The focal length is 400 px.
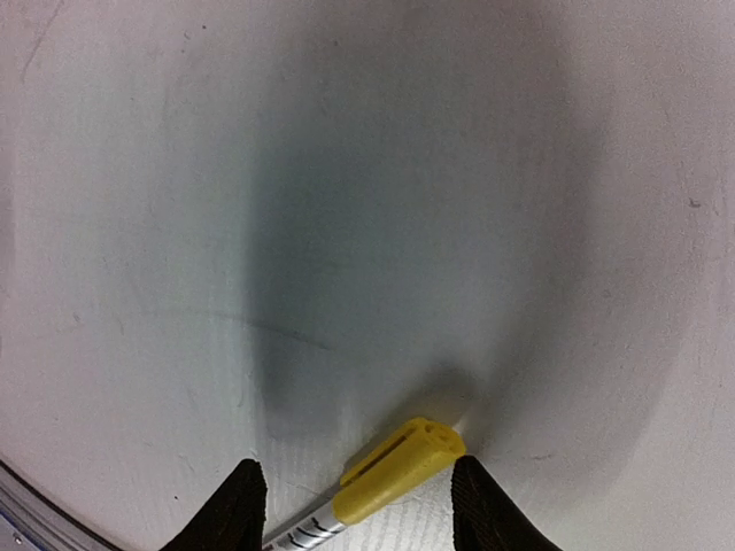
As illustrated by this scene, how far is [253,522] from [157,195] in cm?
8.7

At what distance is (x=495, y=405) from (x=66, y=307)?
0.141m

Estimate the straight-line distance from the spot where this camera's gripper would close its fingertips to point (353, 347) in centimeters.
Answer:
3.4

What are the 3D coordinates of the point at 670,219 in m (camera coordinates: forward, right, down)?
(0.070, 0.071, -0.013)

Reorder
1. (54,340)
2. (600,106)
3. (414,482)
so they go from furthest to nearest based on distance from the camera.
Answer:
(54,340), (414,482), (600,106)

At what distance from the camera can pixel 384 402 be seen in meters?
0.096

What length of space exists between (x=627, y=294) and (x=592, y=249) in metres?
0.015

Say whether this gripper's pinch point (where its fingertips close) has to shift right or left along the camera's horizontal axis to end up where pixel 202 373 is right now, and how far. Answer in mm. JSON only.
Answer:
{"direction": "left", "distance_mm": 47}

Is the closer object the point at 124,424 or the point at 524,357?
the point at 524,357

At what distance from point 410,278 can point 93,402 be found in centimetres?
12.8

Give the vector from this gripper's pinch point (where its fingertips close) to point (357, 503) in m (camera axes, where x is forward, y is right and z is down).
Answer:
(0.001, -0.003, 0.010)

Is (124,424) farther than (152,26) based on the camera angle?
Yes

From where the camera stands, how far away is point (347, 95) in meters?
0.079

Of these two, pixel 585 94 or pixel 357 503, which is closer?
pixel 585 94

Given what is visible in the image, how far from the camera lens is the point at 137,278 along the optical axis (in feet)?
0.336

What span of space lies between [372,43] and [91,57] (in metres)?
0.086

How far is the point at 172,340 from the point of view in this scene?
105 millimetres

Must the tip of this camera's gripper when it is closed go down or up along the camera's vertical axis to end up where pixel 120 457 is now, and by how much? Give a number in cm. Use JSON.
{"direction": "down", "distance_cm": 2.2}

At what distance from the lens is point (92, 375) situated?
0.390 feet

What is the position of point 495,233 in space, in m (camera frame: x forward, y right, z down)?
(0.080, 0.029, -0.009)

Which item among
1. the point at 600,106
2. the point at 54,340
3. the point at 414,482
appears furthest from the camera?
the point at 54,340

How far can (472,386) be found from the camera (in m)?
0.090

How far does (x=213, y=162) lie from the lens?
0.089 m

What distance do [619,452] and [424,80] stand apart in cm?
10.9

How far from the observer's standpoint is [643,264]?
7.4 cm

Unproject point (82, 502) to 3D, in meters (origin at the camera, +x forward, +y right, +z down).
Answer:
(0.153, -0.150, 0.122)

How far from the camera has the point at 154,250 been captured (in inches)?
3.89
